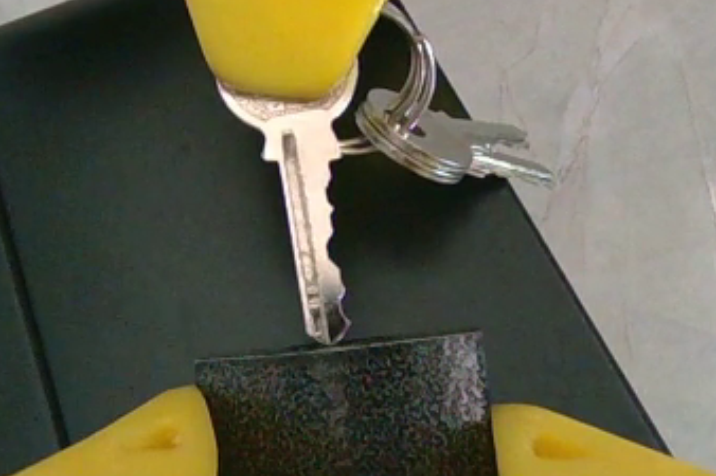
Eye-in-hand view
Distance from the fingertips to the silver key at (x=448, y=147): 1.5 inches.
